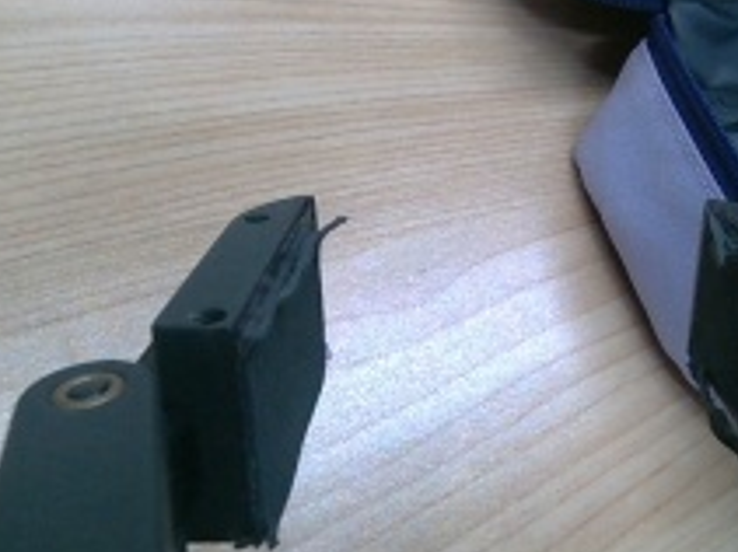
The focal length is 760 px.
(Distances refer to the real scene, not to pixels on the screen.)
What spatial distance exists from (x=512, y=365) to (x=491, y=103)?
0.082 meters

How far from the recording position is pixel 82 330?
0.152m

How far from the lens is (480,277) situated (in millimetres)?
183

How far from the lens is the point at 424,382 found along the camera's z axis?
6.48 inches

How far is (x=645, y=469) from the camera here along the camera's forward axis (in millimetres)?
168

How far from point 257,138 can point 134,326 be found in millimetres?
56

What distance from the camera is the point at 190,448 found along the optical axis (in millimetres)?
81

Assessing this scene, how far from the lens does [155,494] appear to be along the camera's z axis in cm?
6.3

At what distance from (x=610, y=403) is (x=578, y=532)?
1.29 inches

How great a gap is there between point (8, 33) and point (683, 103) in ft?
0.521

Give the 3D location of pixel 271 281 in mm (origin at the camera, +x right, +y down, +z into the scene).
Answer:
(-11, 1, 88)

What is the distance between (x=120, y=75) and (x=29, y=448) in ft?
0.437

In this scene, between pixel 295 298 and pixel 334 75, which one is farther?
pixel 334 75

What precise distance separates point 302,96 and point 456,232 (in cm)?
5.3

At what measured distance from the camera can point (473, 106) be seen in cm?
21.2

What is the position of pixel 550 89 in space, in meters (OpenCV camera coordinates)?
(0.055, -0.057, 0.225)

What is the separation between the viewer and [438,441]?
0.159m

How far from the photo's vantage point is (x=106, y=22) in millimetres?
191

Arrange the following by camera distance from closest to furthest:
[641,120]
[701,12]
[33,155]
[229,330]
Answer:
[229,330], [33,155], [641,120], [701,12]

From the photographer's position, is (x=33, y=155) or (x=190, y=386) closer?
(x=190, y=386)

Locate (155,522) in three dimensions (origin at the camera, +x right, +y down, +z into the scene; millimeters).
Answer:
(-16, 19, 60)

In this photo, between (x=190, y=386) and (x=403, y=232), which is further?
(x=403, y=232)

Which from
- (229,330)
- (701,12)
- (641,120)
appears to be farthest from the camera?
(701,12)
